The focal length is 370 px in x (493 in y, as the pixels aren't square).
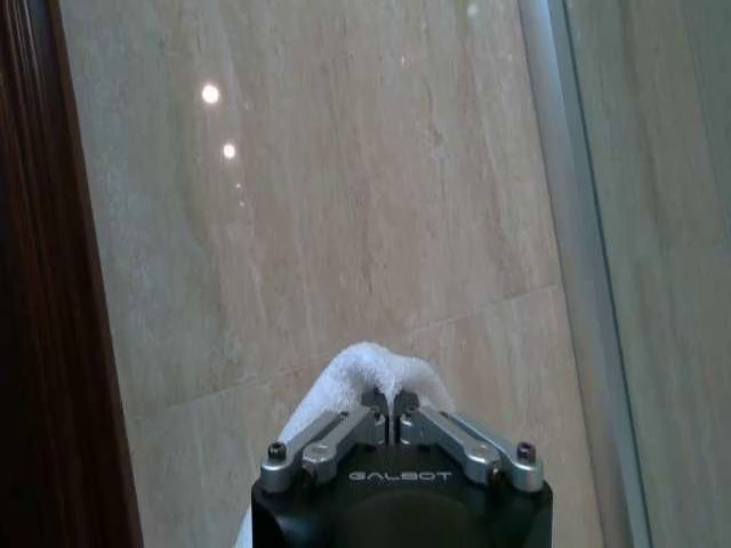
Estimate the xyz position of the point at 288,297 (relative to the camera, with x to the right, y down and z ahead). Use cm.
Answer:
(-10.1, 1.6, 46.7)

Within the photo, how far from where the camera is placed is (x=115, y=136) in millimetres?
433

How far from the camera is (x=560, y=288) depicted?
21.25 inches

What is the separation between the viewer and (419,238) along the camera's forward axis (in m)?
0.51

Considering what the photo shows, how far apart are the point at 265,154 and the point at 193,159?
0.279 ft

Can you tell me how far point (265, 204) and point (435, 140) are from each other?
23.9 centimetres

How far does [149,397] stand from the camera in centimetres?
42.9

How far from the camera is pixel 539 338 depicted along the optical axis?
0.53 metres

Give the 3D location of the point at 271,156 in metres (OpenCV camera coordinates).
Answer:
(-0.123, -0.117, 0.468)

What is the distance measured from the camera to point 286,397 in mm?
460

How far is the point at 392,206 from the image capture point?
50.0 cm

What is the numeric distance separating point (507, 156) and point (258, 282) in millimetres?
369

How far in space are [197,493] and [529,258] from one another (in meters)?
0.49

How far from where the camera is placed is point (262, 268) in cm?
46.1

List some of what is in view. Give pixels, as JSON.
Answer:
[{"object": "towel", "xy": [368, 369]}]
